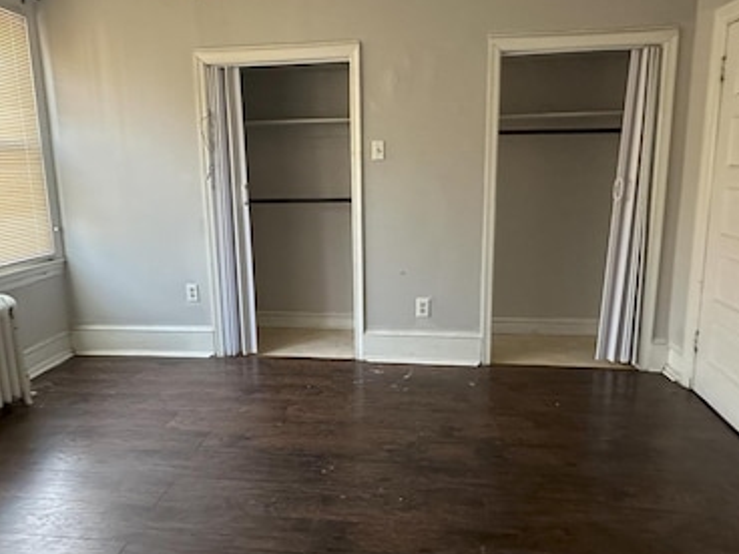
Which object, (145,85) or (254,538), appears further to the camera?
(145,85)

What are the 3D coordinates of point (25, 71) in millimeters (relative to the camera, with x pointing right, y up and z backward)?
(-2200, 1313, -3313)

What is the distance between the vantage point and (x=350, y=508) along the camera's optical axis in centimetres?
213

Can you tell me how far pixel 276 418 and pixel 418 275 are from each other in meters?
1.33

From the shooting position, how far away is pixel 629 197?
339 cm

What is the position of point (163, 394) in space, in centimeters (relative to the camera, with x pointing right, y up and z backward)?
(-124, -70, -319)

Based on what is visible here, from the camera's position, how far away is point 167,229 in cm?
368

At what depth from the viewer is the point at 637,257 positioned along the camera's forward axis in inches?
134

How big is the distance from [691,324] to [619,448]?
105cm

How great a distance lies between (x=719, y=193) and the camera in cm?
292

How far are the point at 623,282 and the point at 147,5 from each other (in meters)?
3.51

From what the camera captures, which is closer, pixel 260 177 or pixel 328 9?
pixel 328 9

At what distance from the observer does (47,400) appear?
3112 millimetres

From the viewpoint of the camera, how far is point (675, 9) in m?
3.06

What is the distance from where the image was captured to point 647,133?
3255 millimetres

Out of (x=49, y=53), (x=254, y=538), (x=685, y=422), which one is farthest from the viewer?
(x=49, y=53)

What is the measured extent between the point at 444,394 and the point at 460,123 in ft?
5.42

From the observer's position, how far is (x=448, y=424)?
282 centimetres

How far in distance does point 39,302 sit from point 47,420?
101 centimetres

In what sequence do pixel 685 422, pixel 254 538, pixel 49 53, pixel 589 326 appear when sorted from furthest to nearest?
pixel 589 326 → pixel 49 53 → pixel 685 422 → pixel 254 538

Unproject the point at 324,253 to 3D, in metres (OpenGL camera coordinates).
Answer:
(-0.38, 0.20, -4.40)

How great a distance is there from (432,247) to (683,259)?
149cm

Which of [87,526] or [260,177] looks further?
[260,177]
